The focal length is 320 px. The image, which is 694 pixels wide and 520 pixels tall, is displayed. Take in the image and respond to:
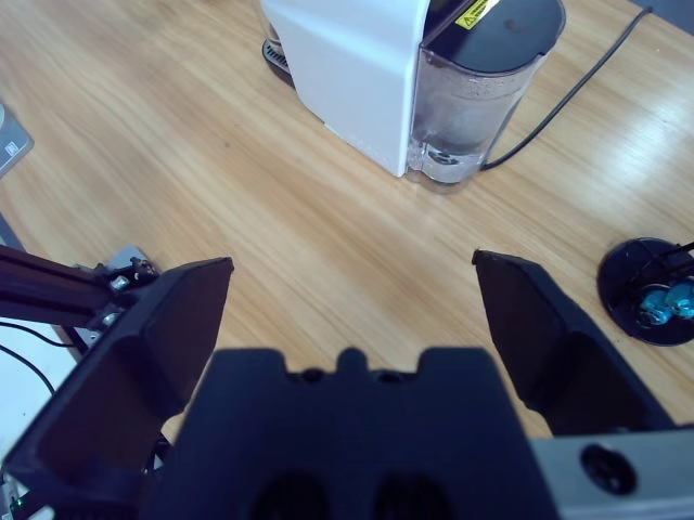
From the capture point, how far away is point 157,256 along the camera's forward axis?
38.5cm

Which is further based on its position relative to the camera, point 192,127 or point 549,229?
point 192,127

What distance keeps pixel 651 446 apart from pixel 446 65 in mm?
242

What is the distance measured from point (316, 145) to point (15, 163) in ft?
1.445

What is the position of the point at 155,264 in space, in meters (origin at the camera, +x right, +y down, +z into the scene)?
(-0.237, -0.012, 0.382)

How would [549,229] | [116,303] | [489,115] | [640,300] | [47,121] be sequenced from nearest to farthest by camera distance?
1. [489,115]
2. [640,300]
3. [116,303]
4. [549,229]
5. [47,121]

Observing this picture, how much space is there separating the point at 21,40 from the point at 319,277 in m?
0.709

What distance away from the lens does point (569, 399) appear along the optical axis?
0.251 ft

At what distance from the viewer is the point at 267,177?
40.0cm

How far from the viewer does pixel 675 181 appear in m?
0.351

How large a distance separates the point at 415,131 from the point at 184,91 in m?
0.350

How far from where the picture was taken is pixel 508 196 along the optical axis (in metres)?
0.365

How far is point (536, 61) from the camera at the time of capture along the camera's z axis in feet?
0.696

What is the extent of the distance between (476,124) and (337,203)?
0.174 meters

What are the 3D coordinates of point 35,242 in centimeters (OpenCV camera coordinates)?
(-41.4, -4.3, 40.7)

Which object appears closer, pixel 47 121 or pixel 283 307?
pixel 283 307

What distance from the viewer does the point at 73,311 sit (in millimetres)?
297

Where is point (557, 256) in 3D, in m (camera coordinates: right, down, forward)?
(0.216, -0.020, 0.343)

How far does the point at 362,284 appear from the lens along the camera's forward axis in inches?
13.91

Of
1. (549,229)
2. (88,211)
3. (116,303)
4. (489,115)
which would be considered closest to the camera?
(489,115)

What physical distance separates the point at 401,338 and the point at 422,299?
0.154 ft

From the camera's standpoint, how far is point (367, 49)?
25.5 cm

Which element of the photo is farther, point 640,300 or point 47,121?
point 47,121
